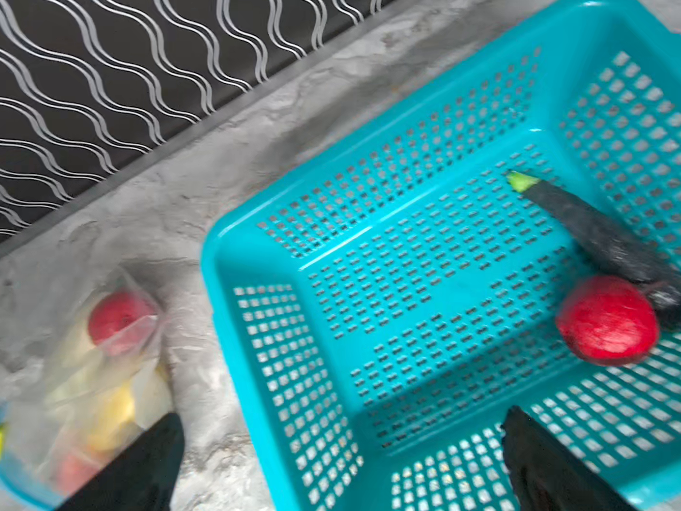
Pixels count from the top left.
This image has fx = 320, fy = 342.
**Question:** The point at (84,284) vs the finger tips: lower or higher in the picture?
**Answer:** higher

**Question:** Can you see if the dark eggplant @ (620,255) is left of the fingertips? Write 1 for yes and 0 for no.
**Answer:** 0

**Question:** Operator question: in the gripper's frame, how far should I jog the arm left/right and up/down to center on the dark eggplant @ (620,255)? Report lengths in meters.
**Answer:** right: 0.215 m and down: 0.031 m

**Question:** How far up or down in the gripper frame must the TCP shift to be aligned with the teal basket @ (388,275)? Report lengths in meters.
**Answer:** down: 0.082 m

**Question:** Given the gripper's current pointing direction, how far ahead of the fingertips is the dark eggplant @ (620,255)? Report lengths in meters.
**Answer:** roughly 0.155 m

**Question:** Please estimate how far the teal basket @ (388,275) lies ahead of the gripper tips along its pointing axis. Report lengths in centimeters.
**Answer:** roughly 21.2 cm

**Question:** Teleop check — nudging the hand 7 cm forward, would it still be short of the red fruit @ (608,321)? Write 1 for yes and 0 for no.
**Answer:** 1

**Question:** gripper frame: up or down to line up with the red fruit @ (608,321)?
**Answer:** down

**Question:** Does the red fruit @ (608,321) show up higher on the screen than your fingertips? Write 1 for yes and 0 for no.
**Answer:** 1

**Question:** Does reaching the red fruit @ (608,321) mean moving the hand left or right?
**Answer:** right

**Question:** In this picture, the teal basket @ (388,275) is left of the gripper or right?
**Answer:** right

